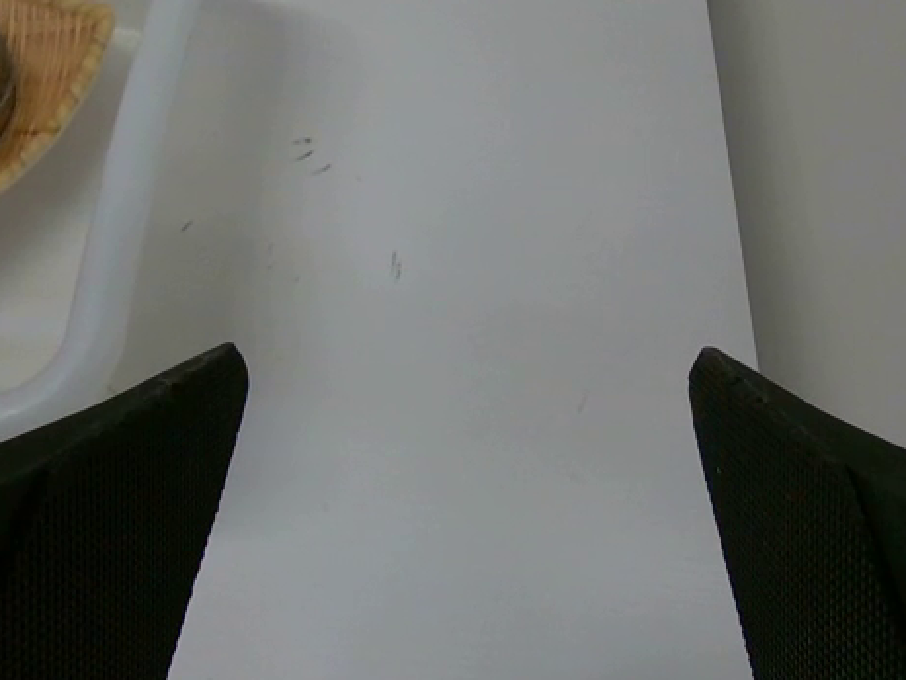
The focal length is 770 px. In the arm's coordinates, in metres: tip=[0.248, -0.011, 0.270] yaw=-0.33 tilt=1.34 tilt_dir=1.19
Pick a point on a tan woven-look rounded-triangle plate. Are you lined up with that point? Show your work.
Tan woven-look rounded-triangle plate: at (55, 34)
Where the gripper would land if it went straight down: (355, 532)
Offset right in the picture ≈ -0.183 m
Offset up in the picture ≈ 0.236 m
Picture right, in the arm's axes = (cos(yaw), sin(yaw)) = (cos(-0.33), sin(-0.33)) = (0.946, -0.324)
Picture up, in the arm's axes = (-sin(yaw), cos(yaw)) = (0.324, 0.946)
Move = offset right × picture right + offset up × picture up = -0.183 × (0.946, -0.324) + 0.236 × (0.324, 0.946) = (-0.097, 0.283) m
Target = tip + move = (0.248, -0.011) + (-0.097, 0.283) = (0.151, 0.272) m
Length of the move = √((-0.097)² + 0.283²) = 0.299 m
Lined up (within 0.02 m)? 0.299 ≥ 0.02, so no
